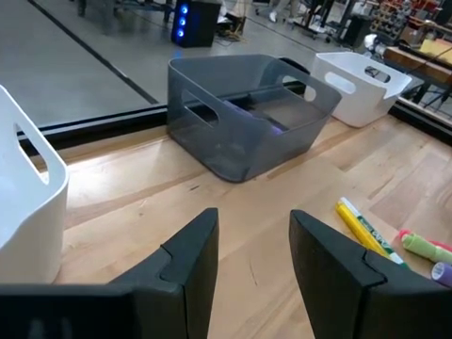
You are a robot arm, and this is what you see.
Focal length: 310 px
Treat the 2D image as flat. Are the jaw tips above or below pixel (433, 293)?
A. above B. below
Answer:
A. above
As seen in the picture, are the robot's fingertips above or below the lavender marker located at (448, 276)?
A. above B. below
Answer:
A. above
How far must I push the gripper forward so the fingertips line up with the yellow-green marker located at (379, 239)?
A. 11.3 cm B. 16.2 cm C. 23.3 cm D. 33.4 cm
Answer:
B. 16.2 cm
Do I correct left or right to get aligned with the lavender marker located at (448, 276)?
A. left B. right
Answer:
B. right
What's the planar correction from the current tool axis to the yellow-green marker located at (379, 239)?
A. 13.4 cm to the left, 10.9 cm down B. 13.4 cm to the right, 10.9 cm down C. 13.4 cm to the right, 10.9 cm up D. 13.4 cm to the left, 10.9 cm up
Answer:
B. 13.4 cm to the right, 10.9 cm down
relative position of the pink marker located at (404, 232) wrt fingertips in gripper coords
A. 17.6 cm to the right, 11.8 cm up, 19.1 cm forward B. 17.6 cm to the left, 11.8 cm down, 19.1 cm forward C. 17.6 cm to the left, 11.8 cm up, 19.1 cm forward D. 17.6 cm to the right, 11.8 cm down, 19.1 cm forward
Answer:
D. 17.6 cm to the right, 11.8 cm down, 19.1 cm forward
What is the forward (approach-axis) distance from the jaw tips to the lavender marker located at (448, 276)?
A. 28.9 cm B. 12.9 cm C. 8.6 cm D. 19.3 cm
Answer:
B. 12.9 cm
